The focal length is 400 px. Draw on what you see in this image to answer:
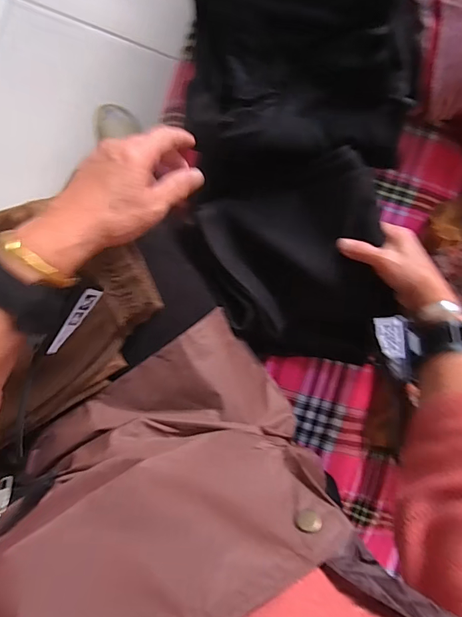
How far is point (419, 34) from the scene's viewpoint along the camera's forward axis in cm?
43.1

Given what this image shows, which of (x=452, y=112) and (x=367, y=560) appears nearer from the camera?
(x=367, y=560)

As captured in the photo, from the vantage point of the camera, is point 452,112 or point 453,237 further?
point 453,237

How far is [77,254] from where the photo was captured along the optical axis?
0.278 m

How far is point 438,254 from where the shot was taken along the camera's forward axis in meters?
0.498

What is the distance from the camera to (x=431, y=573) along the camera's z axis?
1.049 ft

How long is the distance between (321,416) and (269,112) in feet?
1.277

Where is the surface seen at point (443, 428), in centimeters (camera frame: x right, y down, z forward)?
(19.4, 10.8, 37.4)

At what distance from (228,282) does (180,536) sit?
268 millimetres

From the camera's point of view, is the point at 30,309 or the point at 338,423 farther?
the point at 338,423

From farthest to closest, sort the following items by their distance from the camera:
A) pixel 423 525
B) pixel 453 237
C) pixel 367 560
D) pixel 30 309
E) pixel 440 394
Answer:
pixel 453 237 → pixel 440 394 → pixel 423 525 → pixel 30 309 → pixel 367 560

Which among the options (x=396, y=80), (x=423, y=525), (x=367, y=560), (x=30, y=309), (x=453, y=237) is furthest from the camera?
(x=453, y=237)

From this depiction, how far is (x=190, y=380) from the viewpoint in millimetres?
416

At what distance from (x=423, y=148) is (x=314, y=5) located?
9.15 inches

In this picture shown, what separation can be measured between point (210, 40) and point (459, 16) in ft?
0.872

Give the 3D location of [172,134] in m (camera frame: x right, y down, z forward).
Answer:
(-0.048, -0.143, 0.325)

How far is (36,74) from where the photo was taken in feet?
2.982

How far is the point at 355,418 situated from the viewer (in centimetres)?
56.1

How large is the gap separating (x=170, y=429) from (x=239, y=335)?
130mm

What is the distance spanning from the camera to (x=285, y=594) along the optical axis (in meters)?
0.219

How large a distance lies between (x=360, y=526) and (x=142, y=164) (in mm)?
549

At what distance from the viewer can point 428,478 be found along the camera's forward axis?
1.198 ft

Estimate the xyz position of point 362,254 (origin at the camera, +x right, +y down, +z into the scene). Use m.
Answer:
(0.151, -0.062, 0.458)
